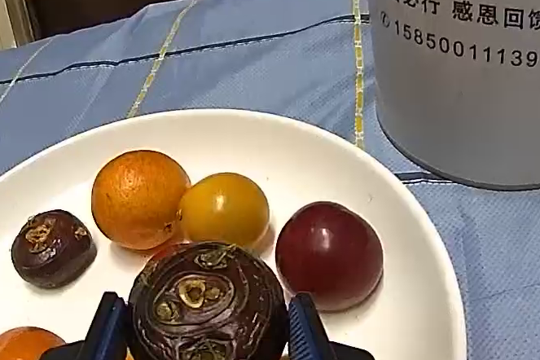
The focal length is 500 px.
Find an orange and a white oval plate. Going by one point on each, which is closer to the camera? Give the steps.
Orange: at (139, 188), depth ≈ 21.3 cm
White oval plate: at (410, 324), depth ≈ 16.2 cm
Compare the depths: 16.2 < 21.3
Closer to the camera: white oval plate
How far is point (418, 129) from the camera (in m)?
0.23
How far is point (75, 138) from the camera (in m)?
0.27
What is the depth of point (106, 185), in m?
0.22
